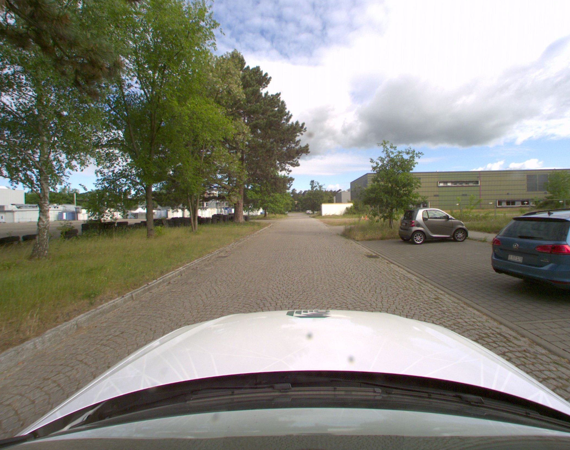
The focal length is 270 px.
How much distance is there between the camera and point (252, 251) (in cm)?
1068

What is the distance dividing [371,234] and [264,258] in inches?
283

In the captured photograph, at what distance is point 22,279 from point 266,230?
1734 cm

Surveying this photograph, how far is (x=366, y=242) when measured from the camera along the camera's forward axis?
41.8 feet

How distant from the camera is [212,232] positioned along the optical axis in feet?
53.6

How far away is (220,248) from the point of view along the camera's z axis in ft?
37.1

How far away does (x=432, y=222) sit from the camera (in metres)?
11.1

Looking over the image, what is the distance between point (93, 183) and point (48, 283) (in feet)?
41.1

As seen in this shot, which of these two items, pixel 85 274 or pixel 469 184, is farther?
pixel 469 184

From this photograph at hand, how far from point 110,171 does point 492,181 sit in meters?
79.4

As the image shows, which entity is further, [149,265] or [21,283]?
[149,265]

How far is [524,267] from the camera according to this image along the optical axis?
4.29 metres

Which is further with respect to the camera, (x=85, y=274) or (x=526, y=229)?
(x=85, y=274)

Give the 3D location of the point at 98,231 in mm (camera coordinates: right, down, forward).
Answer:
(-8853, 279, 13496)

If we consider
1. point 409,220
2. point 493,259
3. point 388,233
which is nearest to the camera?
point 493,259

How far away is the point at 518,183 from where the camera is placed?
62765mm

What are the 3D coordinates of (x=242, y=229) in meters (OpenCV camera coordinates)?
(-2.84, 0.27, 18.45)

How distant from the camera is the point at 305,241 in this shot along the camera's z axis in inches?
520

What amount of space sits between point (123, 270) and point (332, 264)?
514 cm

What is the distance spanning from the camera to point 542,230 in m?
4.17

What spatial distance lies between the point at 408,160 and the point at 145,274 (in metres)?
13.9

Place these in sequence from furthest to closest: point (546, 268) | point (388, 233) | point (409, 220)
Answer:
1. point (388, 233)
2. point (409, 220)
3. point (546, 268)

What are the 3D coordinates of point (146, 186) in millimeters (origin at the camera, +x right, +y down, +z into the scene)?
(-6553, -1854, 13160)
